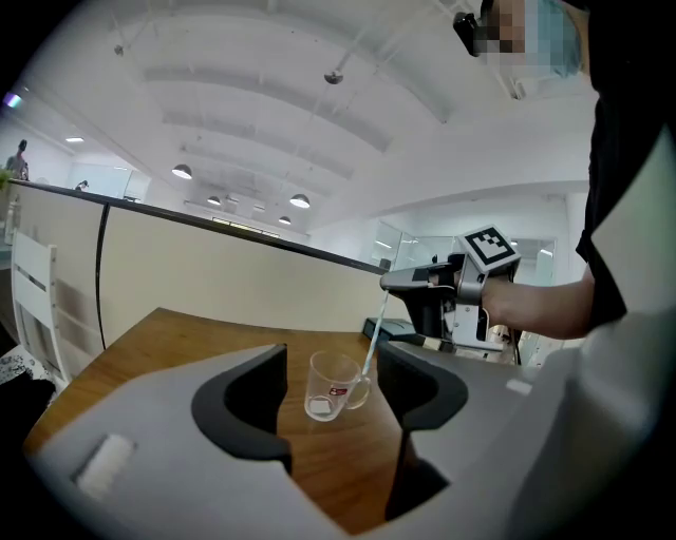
The cup at (336, 385) is at a depth of 0.6 ft.
The distance from the camera to the spot at (290, 127) comes out to 8.7 ft.
In camera coordinates, the spot at (222, 174) has a depth of 12.9 ft.
Of the two, the spot at (306, 158) and the spot at (191, 235), the one nearest the camera is the spot at (191, 235).
The spot at (261, 270) lies at roughly 1.5 ft from the camera.
The distance separating the spot at (222, 174) and the cup at (336, 385) is roughly 19.7 ft.
Looking at the spot at (388, 169) and the spot at (362, 248), the camera sits closer to the spot at (388, 169).
From the spot at (290, 127) to the spot at (362, 248) it is 10.6 ft.
